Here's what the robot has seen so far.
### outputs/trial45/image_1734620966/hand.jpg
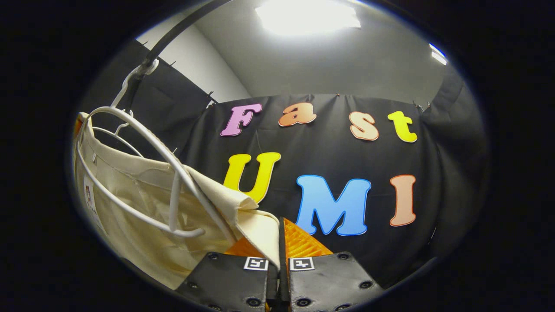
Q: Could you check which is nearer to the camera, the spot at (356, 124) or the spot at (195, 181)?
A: The closer one is the spot at (195, 181).
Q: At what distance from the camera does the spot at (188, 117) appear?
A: It's about 98.0 cm away.
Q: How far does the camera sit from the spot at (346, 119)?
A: Roughly 73.4 cm.
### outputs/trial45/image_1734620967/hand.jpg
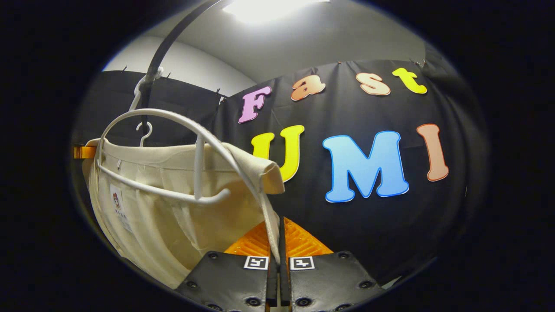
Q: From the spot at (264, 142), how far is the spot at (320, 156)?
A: Somewhere around 33.4 cm.
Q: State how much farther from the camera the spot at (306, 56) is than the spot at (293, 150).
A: About 87.8 cm.
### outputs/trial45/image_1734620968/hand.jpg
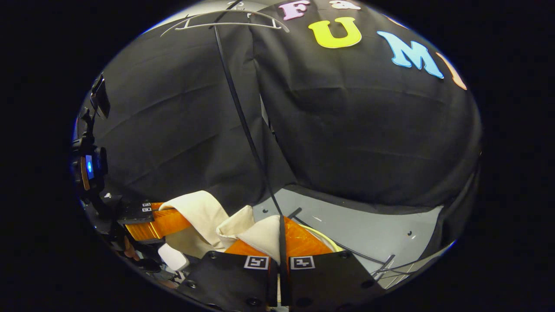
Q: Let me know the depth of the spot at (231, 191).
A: About 100.7 cm.
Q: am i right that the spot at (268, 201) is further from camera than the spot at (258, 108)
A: yes
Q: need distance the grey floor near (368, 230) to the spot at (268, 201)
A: They're about 84.7 cm apart.
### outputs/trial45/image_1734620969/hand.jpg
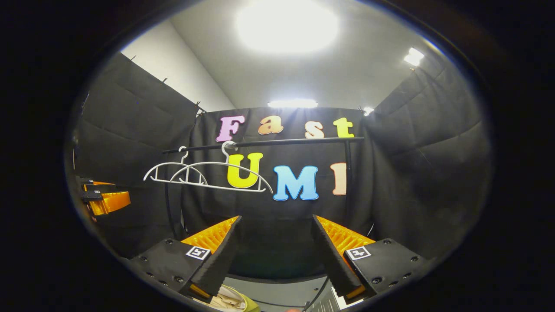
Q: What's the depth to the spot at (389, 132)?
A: Around 87.1 cm.
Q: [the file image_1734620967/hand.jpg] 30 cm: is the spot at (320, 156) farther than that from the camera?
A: yes
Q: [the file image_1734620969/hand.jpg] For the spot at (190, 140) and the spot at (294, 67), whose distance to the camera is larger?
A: The spot at (294, 67) is the more distant one.
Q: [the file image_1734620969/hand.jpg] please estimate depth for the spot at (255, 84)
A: Roughly 216.5 cm from the viewpoint.
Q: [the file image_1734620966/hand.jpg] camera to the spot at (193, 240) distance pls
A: It's roughly 13.4 cm from the lens.
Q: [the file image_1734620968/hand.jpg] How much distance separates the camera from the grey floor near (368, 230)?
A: I'd estimate 68.1 cm.
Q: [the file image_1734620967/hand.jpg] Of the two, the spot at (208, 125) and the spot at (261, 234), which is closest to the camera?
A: Closer: the spot at (261, 234)
